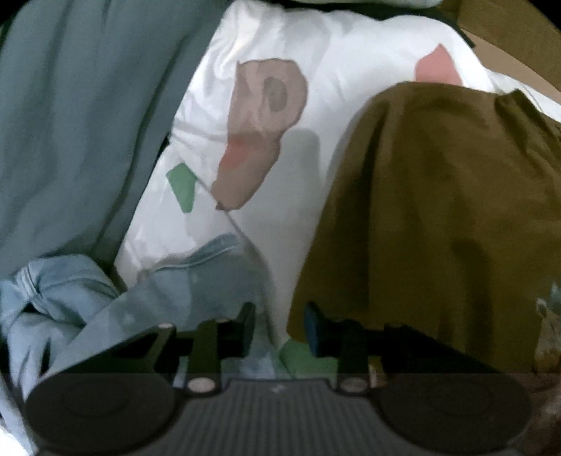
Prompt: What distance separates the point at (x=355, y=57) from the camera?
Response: roughly 18.1 centimeters

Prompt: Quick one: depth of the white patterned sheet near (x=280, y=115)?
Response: roughly 21.0 centimeters

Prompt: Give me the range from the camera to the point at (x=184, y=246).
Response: roughly 23.2 centimeters

